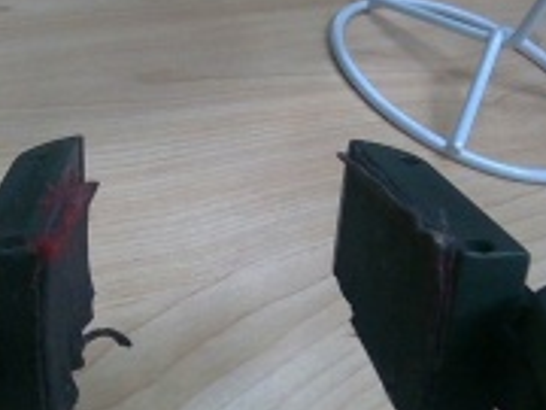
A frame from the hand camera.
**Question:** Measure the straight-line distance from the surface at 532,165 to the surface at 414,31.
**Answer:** I'd say 0.098 m.

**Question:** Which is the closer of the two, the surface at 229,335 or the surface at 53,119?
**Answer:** Pretty sure it's the surface at 229,335.

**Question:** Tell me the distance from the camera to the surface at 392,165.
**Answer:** 0.100 m, roughly.

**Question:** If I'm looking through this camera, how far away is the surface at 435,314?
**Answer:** 0.082 m.

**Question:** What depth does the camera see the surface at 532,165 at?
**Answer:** Close to 0.302 m.

